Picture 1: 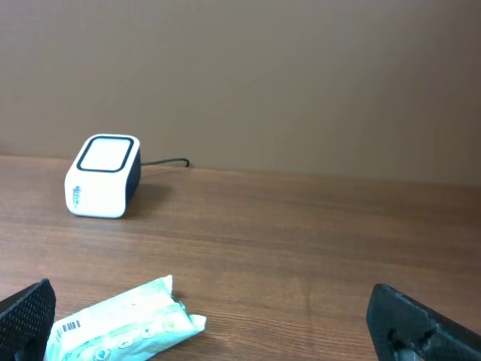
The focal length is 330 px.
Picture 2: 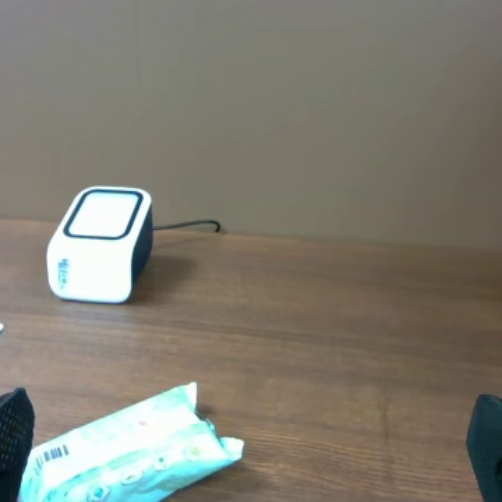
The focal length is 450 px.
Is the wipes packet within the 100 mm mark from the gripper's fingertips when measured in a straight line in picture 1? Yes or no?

No.

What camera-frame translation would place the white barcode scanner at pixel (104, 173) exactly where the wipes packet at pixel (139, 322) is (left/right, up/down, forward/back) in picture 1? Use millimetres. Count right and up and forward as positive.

[+90, -125, -188]

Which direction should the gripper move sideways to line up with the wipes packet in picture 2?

left

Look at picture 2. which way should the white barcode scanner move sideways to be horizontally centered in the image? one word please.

right

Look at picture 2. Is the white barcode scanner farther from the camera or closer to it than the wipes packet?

farther

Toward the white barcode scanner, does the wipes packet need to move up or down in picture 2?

up

